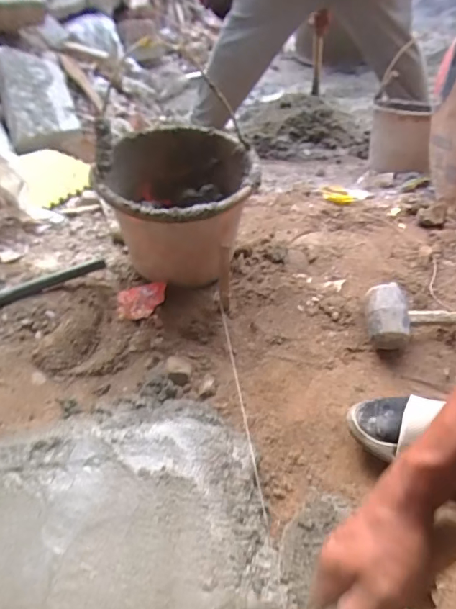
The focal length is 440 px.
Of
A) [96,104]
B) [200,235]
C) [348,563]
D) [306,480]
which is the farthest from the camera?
[96,104]

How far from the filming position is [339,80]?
2.547 metres

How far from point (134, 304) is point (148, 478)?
324 millimetres

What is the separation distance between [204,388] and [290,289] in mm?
246

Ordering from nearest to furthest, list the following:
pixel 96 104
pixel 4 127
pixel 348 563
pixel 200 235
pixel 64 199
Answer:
pixel 348 563 → pixel 200 235 → pixel 64 199 → pixel 4 127 → pixel 96 104

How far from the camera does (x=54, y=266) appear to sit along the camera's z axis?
2.741 feet

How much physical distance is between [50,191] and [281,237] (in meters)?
0.630

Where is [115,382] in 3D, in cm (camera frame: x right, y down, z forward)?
(-16.1, 11.2, 63.5)

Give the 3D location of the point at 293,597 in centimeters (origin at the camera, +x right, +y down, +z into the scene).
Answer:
(5.9, 26.6, 40.2)

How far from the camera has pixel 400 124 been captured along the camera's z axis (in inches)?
48.59

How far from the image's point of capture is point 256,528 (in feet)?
1.461

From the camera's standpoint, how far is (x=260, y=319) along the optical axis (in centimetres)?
72.9

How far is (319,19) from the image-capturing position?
1737 millimetres

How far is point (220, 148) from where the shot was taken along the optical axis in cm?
79.1

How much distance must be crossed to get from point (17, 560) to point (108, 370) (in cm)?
27.4

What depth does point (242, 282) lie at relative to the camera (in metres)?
0.796

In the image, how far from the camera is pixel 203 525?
447 mm

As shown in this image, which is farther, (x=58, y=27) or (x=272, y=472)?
(x=58, y=27)

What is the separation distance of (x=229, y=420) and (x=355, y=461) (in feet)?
0.541

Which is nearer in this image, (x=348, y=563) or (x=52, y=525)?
(x=348, y=563)

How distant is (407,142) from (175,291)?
934 mm

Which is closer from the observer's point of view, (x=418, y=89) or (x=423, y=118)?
(x=423, y=118)

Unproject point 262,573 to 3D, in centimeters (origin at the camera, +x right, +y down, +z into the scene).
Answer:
(3.2, 25.1, 41.3)
